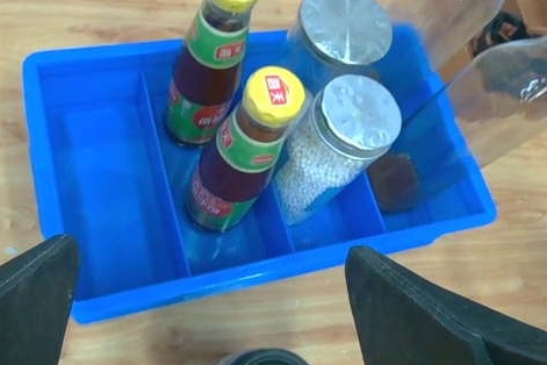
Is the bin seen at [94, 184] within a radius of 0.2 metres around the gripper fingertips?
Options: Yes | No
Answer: No
